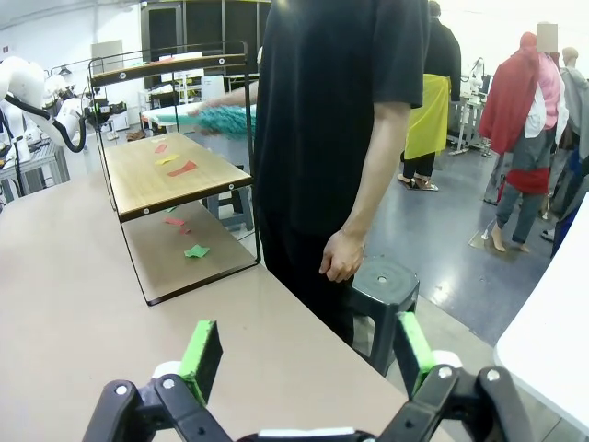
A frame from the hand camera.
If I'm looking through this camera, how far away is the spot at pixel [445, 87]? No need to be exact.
I'd estimate 8 feet.
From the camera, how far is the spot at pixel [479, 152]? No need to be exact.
14 feet from the camera.
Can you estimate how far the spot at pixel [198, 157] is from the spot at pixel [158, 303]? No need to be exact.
Estimated: 1 foot.
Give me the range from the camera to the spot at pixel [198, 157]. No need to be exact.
It's 2 feet away.
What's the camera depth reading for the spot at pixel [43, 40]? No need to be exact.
Roughly 14 feet.
